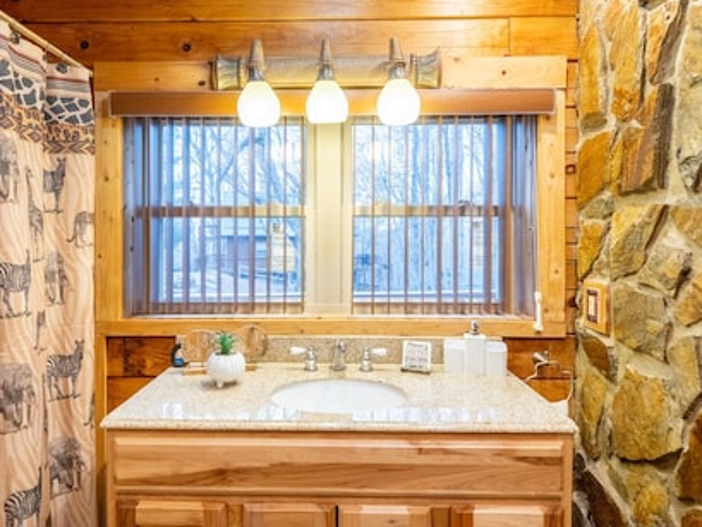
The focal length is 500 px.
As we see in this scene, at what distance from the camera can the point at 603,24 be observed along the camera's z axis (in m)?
1.48

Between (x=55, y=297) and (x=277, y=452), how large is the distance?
84cm

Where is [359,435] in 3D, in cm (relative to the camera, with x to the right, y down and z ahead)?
(2, 43, 127)

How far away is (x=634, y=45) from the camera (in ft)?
4.25

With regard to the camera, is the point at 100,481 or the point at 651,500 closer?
the point at 651,500

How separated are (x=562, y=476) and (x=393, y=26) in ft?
4.78

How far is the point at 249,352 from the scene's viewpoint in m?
1.70

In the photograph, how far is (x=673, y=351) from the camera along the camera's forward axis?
1.16 metres

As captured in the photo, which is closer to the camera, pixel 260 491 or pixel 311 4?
pixel 260 491

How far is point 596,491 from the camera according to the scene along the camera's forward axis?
1474 millimetres

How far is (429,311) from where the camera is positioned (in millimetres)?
1758

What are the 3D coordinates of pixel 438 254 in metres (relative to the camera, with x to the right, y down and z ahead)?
(0.30, -0.03, 1.73)

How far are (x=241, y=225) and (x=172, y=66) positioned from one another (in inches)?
23.6

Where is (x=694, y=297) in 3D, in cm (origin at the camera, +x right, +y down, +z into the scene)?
(74, 7, 109)

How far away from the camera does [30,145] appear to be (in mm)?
1380

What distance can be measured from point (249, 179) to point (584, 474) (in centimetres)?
143

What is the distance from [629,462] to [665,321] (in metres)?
0.40

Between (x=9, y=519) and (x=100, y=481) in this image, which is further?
(x=100, y=481)

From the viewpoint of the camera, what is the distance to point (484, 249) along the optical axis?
1740mm

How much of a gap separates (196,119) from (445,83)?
2.85ft

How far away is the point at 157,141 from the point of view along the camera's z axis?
1733mm
